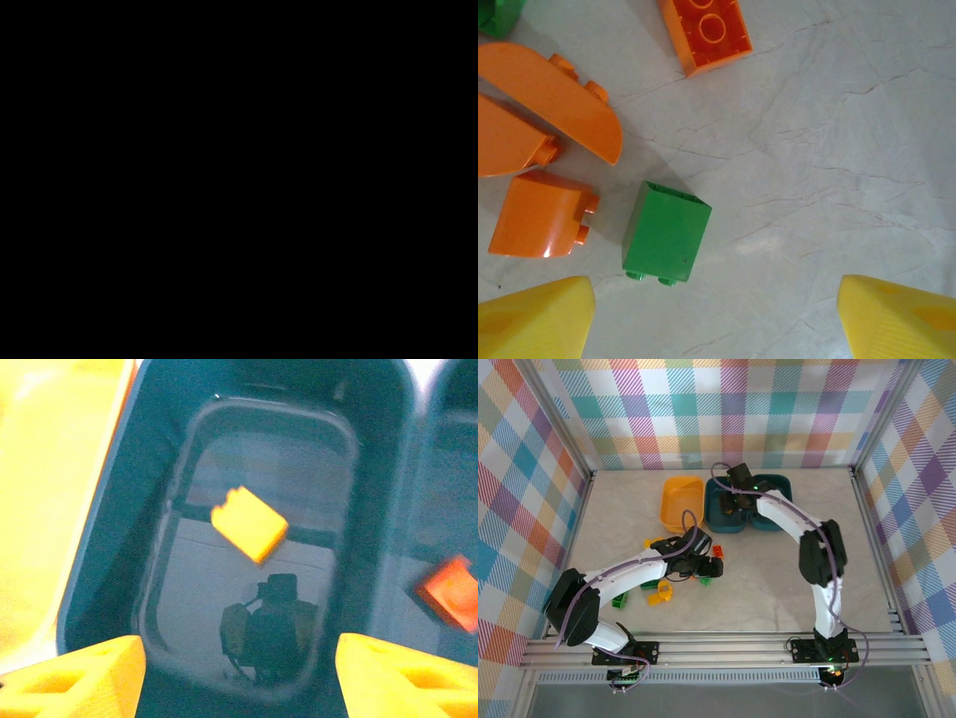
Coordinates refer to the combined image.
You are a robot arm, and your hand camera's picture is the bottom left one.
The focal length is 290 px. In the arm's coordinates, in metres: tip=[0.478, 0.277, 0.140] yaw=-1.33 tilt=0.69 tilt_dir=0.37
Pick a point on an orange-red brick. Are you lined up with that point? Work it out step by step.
Orange-red brick: pixel (448, 590)
Where the gripper would land if lowered straight down: (257, 625)
Gap right in the picture ~ 0.119 m
Gap up in the picture ~ 0.021 m
Picture right, in the arm's axes = (cos(yaw), sin(yaw)) = (cos(-1.33), sin(-1.33)) = (0.238, -0.971)
Picture up, in the arm's axes = (-sin(yaw), cos(yaw)) = (0.971, 0.238)
Move = gap right * picture right + gap up * picture up = 0.119 * (0.238, -0.971) + 0.021 * (0.971, 0.238) = (0.049, -0.111) m
Target = tip + move = (0.478, 0.277) + (0.049, -0.111) = (0.527, 0.166) m
Distance to move = sqrt(0.049**2 + (-0.111)**2) = 0.121 m
Lined up (within 0.02 m)? 0.121 >= 0.02, so no
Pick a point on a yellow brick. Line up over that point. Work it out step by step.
Yellow brick: pixel (249, 523)
Where the gripper would land if lowered straight down: (257, 625)
Gap right in the picture ~ -0.002 m
Gap up in the picture ~ 0.064 m
Picture right, in the arm's axes = (cos(yaw), sin(yaw)) = (cos(-1.33), sin(-1.33)) = (0.238, -0.971)
Picture up, in the arm's axes = (-sin(yaw), cos(yaw)) = (0.971, 0.238)
Move = gap right * picture right + gap up * picture up = -0.002 * (0.238, -0.971) + 0.064 * (0.971, 0.238) = (0.062, 0.017) m
Target = tip + move = (0.478, 0.277) + (0.062, 0.017) = (0.540, 0.294) m
Distance to move = sqrt(0.062**2 + 0.017**2) = 0.064 m
Lined up already (within 0.02 m)? 0.064 >= 0.02, so no
